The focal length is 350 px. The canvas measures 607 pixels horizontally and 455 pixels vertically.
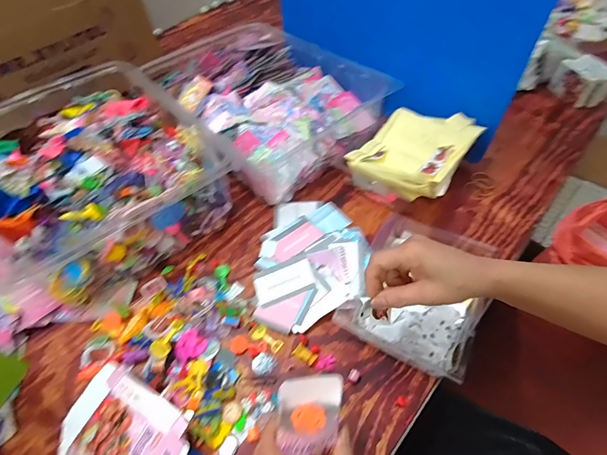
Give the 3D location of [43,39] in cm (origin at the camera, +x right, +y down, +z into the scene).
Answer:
(-55.0, -39.7, 74.4)

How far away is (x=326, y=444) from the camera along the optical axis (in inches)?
13.29

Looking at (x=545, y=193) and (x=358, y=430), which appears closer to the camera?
(x=358, y=430)

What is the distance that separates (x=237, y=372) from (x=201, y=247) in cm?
22.2

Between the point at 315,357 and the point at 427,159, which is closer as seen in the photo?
the point at 315,357

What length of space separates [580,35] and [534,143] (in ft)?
1.942

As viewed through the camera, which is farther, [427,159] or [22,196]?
[427,159]

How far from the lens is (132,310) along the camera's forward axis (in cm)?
53.4

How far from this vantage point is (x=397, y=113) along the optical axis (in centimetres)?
66.2

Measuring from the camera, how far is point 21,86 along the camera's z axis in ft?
2.442

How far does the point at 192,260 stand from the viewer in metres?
0.578

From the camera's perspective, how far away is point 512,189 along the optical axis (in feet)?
2.118

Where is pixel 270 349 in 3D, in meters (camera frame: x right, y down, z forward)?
(-0.045, 0.169, 0.487)

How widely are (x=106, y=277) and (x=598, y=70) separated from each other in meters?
1.028

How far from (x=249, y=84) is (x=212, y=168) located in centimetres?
27.4

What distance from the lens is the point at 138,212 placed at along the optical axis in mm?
476

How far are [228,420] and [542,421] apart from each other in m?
0.499

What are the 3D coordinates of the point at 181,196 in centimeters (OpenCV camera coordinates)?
(-17.7, -4.5, 51.1)

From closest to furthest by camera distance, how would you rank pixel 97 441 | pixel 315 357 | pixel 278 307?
1. pixel 97 441
2. pixel 315 357
3. pixel 278 307

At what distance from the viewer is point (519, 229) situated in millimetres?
586

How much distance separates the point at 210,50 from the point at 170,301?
0.585 meters

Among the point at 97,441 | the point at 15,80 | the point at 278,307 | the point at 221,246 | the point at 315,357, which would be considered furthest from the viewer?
the point at 15,80

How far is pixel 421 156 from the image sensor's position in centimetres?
60.8
